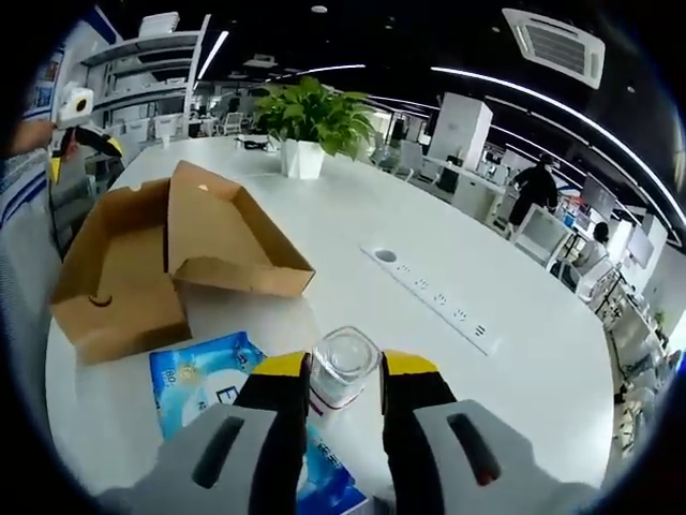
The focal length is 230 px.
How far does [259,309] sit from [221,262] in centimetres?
10.5

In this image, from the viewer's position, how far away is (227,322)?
224mm

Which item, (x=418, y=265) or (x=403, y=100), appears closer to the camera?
(x=418, y=265)

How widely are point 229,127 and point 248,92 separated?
5.699 feet

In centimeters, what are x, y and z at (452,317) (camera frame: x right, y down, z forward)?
(16.4, 9.6, 30.5)

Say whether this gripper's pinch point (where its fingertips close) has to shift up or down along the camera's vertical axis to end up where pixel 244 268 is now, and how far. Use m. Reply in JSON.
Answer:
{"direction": "up", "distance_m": 0.042}

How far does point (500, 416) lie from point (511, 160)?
6572 millimetres

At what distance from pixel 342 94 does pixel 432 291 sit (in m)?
0.601

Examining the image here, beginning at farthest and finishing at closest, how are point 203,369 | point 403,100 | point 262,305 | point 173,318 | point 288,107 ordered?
point 403,100
point 288,107
point 262,305
point 173,318
point 203,369

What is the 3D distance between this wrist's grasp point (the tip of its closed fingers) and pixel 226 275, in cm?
13.0

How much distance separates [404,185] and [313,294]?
2.567ft

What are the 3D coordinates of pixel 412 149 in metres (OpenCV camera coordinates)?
(0.911, -1.396, 2.717)

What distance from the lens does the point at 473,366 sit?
23.2 cm

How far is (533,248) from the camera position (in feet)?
4.503

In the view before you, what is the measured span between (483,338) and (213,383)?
1.130ft

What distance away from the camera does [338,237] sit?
1.409ft

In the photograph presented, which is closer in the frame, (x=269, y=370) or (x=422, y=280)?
(x=269, y=370)

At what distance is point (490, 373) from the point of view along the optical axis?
222 mm

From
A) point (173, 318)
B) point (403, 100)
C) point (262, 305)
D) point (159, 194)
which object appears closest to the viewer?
point (173, 318)

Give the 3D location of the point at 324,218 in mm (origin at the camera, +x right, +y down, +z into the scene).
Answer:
(-43, -76, 484)

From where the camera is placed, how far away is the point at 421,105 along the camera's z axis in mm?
4771

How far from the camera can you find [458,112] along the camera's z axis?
4047mm

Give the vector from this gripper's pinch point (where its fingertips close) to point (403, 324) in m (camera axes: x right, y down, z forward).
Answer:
(0.066, 0.038, 0.151)

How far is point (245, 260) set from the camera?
0.268 m

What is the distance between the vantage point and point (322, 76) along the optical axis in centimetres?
502.2

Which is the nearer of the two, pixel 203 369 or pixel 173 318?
pixel 203 369

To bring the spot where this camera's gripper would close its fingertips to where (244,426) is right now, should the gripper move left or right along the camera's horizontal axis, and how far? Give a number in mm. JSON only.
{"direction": "left", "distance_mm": 40}
